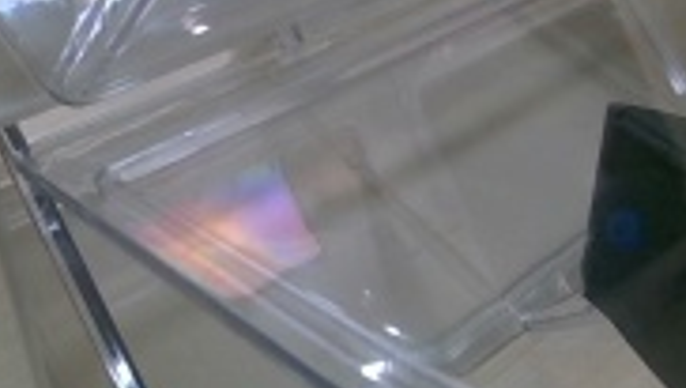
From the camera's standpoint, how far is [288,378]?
220 millimetres

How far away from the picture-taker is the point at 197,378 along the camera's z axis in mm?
212

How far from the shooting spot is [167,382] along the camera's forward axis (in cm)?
20.9

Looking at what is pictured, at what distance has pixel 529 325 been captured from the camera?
0.824ft

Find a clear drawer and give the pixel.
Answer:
[284, 126]

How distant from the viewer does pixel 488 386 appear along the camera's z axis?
0.771 ft

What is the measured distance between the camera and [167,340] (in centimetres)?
21.5
